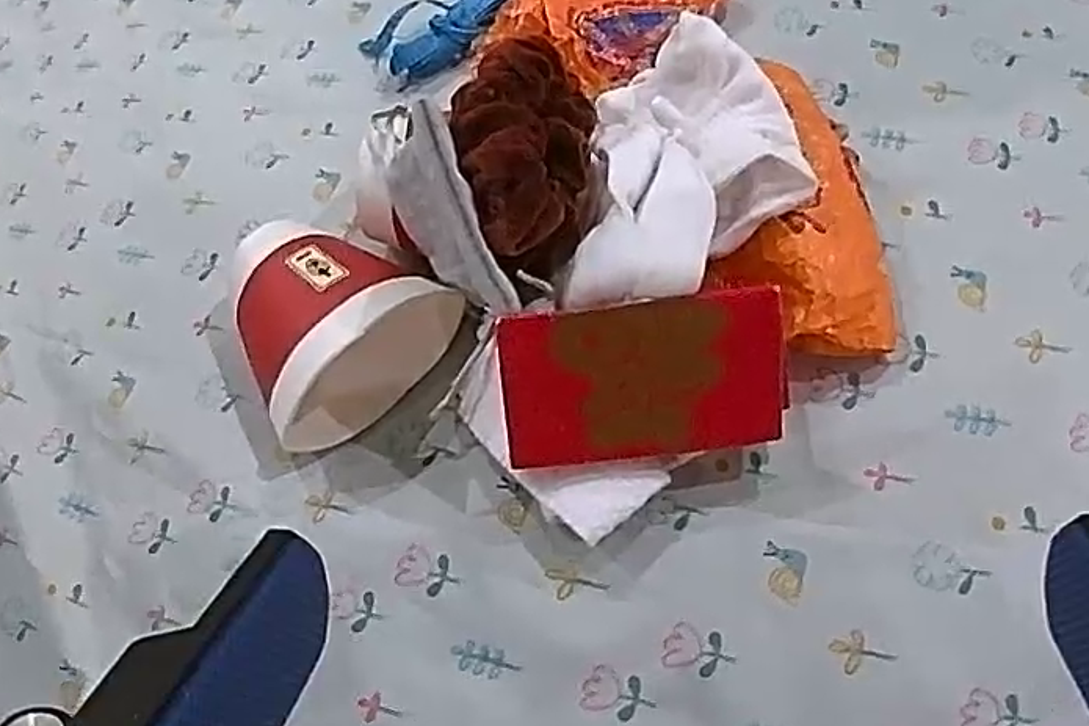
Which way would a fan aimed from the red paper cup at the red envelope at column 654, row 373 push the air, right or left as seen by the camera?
right
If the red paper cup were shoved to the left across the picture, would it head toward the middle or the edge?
the edge
